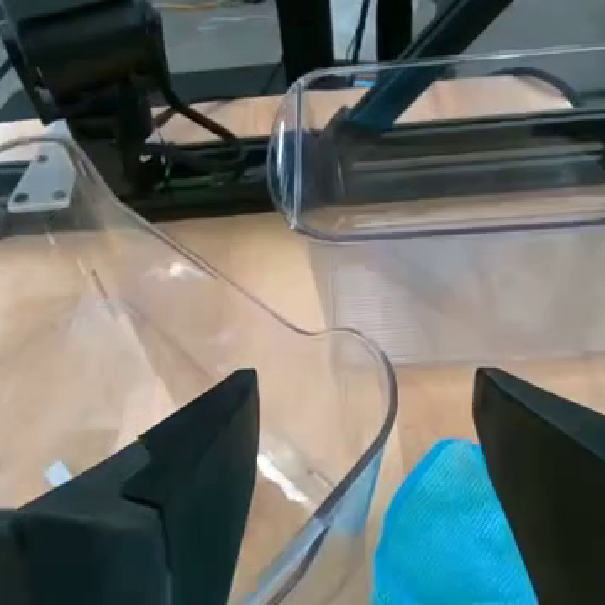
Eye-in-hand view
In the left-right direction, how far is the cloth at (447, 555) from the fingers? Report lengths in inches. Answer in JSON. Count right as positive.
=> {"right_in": 1.6}
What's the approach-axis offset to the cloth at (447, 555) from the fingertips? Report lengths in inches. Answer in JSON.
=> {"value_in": 2.7}
